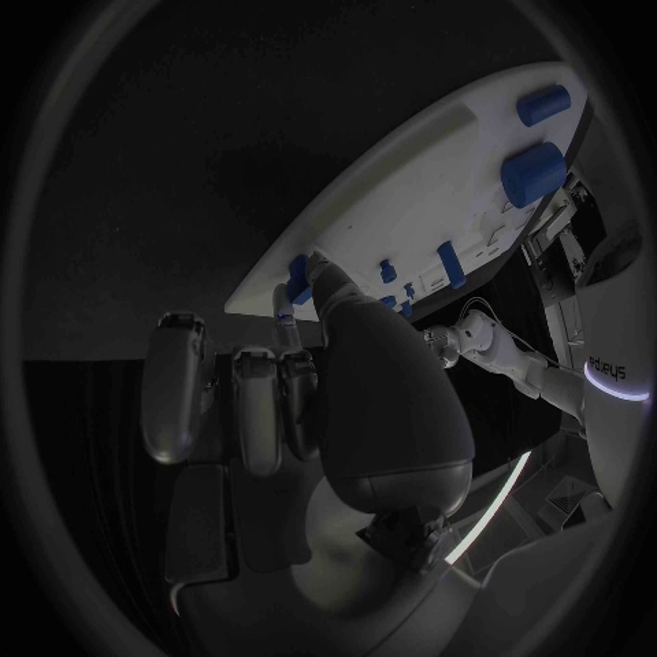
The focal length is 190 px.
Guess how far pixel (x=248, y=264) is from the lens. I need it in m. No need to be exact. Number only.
0.13
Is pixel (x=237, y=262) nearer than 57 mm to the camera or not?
Nope.
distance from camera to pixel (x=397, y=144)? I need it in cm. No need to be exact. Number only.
7
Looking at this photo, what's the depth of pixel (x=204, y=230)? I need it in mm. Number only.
91
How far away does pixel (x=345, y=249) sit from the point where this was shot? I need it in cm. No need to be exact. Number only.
12
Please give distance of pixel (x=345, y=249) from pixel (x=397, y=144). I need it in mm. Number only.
64
